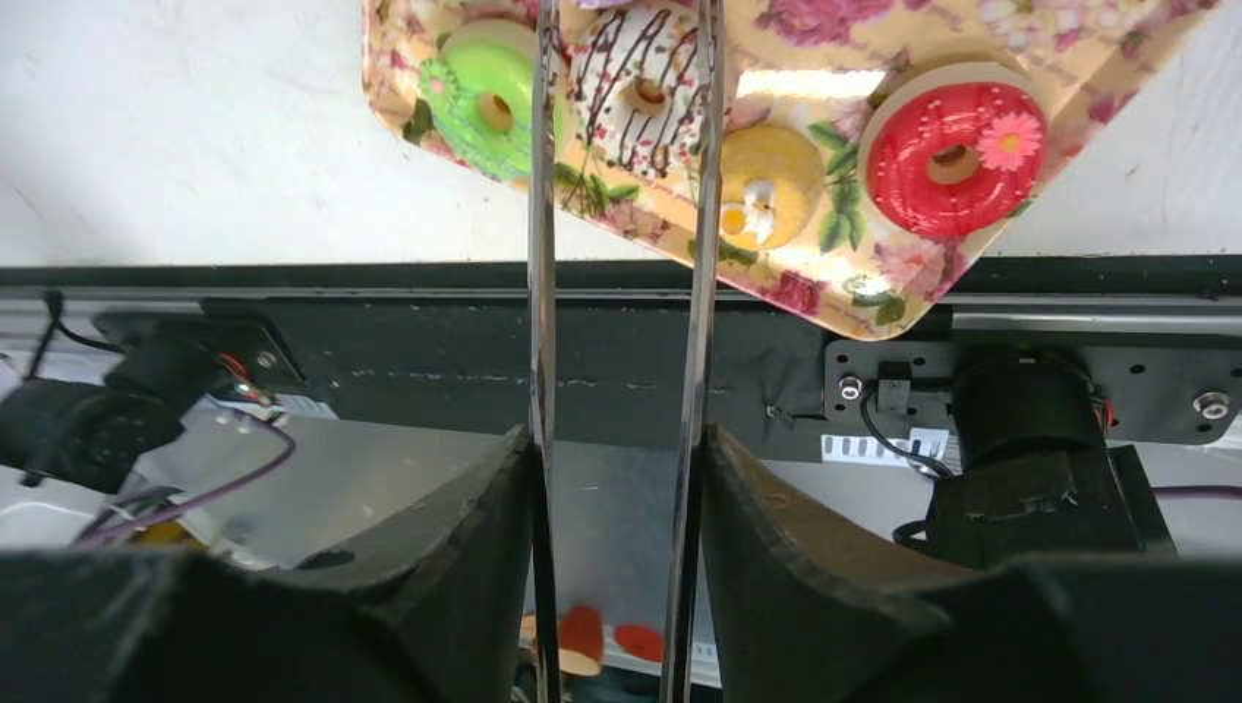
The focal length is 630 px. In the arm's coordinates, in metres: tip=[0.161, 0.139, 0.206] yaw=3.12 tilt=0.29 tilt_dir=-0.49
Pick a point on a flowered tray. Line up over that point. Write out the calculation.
Flowered tray: pixel (860, 277)
Spot straight below the gripper: (727, 124)
Gap right in the picture: about 0.075 m
Gap up in the picture: about -0.076 m
Picture right, in the arm's axes = (cos(yaw), sin(yaw)) = (cos(3.12), sin(3.12)) = (-1.000, 0.022)
Picture up, in the arm's axes = (-sin(yaw), cos(yaw)) = (-0.022, -1.000)
Move = gap right * picture right + gap up * picture up = 0.075 * (-1.000, 0.022) + (-0.076) * (-0.022, -1.000) = (-0.073, 0.078) m
New position = tip + move = (0.161, 0.139) + (-0.073, 0.078) = (0.088, 0.217) m
Distance to move = sqrt((-0.073)^2 + 0.078^2) = 0.107 m
Lined up to begin with (within 0.02 m)? 0.107 >= 0.02, so no
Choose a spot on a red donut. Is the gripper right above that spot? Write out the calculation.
Red donut: pixel (980, 116)
Spot straight below the gripper: (727, 124)
Gap right in the picture: about 0.093 m
Gap up in the picture: about 0.023 m
Picture right, in the arm's axes = (cos(yaw), sin(yaw)) = (cos(3.12), sin(3.12)) = (-1.000, 0.022)
Picture up, in the arm's axes = (-sin(yaw), cos(yaw)) = (-0.022, -1.000)
Move = gap right * picture right + gap up * picture up = 0.093 * (-1.000, 0.022) + 0.023 * (-0.022, -1.000) = (-0.094, -0.021) m
New position = tip + move = (0.161, 0.139) + (-0.094, -0.021) = (0.067, 0.118) m
Distance to move = sqrt((-0.094)^2 + (-0.021)^2) = 0.096 m
Lined up (within 0.02 m)? 0.096 >= 0.02, so no
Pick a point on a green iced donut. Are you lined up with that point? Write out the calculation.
Green iced donut: pixel (476, 84)
Spot straight below the gripper: (727, 124)
Gap right in the picture: about -0.106 m
Gap up in the picture: about 0.016 m
Picture right, in the arm's axes = (cos(yaw), sin(yaw)) = (cos(3.12), sin(3.12)) = (-1.000, 0.022)
Picture up, in the arm's axes = (-sin(yaw), cos(yaw)) = (-0.022, -1.000)
Move = gap right * picture right + gap up * picture up = -0.106 * (-1.000, 0.022) + 0.016 * (-0.022, -1.000) = (0.106, -0.018) m
New position = tip + move = (0.161, 0.139) + (0.106, -0.018) = (0.267, 0.121) m
Distance to move = sqrt(0.106^2 + (-0.018)^2) = 0.108 m
Lined up (within 0.02 m)? 0.108 >= 0.02, so no
